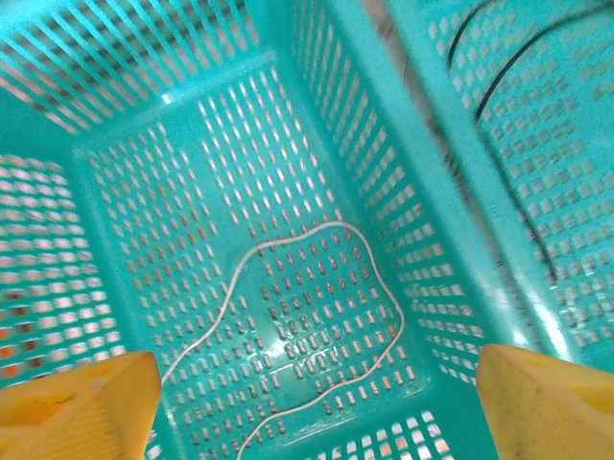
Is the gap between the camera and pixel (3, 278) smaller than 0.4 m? yes
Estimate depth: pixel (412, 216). 0.193 m
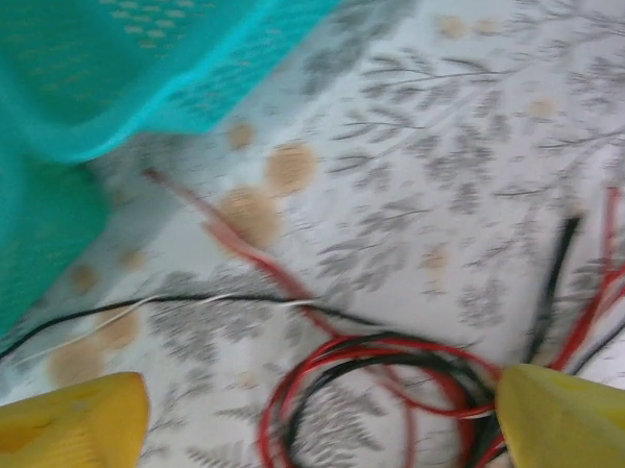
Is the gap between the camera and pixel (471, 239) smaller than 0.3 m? yes
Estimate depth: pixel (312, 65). 0.242 m
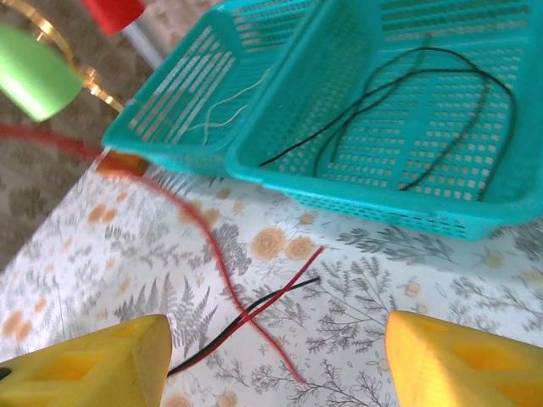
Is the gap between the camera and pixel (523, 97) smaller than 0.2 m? no
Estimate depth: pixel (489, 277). 0.266 m
